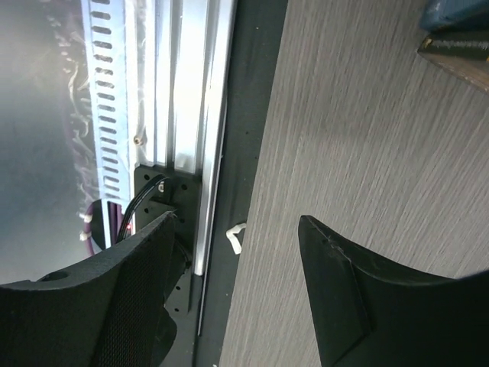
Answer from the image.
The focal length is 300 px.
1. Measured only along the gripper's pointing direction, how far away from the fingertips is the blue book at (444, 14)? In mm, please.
100 millimetres along the approach axis.
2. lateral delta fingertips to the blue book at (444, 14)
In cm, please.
Roughly 11.8 centimetres right for the blue book at (444, 14).
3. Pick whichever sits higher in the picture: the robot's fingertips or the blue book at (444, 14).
In the picture, the blue book at (444, 14) appears higher than the robot's fingertips.
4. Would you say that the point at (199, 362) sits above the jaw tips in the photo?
No.
